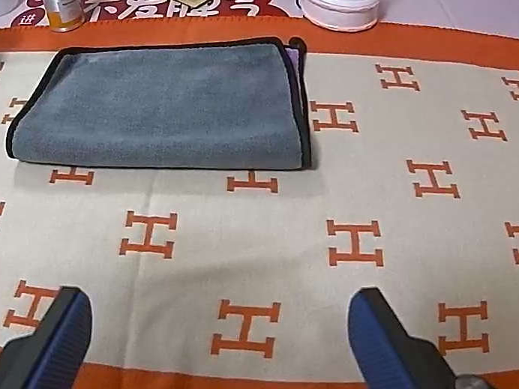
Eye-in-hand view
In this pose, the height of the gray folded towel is 30 millimeters.
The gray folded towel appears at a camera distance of 461 millimeters.
